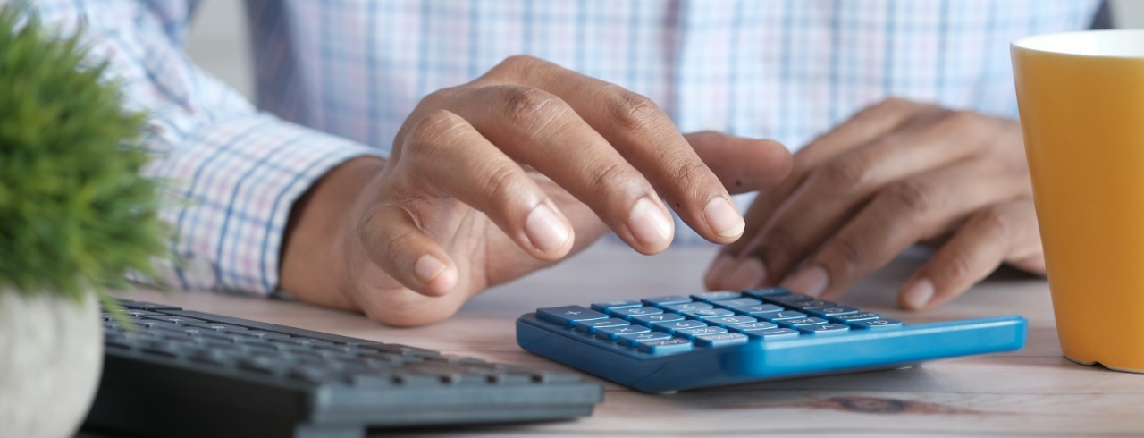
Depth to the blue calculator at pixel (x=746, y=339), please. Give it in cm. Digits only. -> 53.0
